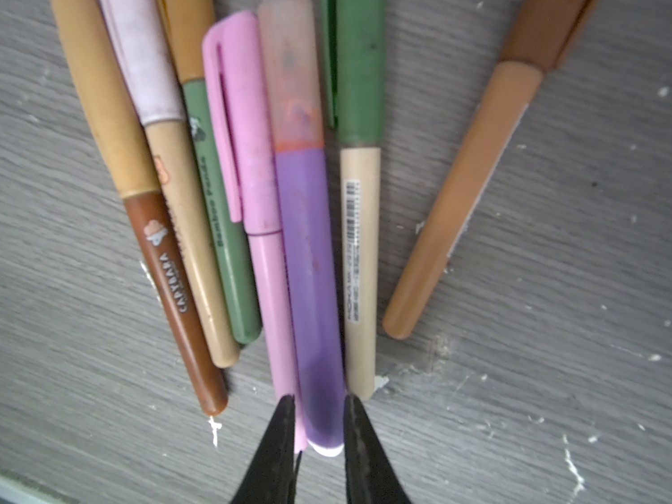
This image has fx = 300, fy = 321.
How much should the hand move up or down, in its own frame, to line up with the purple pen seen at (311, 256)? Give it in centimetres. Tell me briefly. Move the gripper 4.4 cm up.
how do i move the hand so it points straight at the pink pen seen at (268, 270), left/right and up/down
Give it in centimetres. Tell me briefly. Go 1.9 cm to the left and 3.7 cm up.
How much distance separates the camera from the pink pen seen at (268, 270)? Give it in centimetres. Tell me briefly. Its depth is about 9.4 cm.
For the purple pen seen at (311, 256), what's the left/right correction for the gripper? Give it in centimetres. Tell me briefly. Close to 0.5 cm to the left.
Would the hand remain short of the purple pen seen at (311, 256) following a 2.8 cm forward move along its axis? No.
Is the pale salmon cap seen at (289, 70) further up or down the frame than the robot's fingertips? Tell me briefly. In the frame, the pale salmon cap seen at (289, 70) appears further up.
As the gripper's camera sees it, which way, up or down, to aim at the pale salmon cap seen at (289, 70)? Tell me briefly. Nudge it up.
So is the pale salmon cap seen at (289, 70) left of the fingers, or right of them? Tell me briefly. Left, judging by the image.
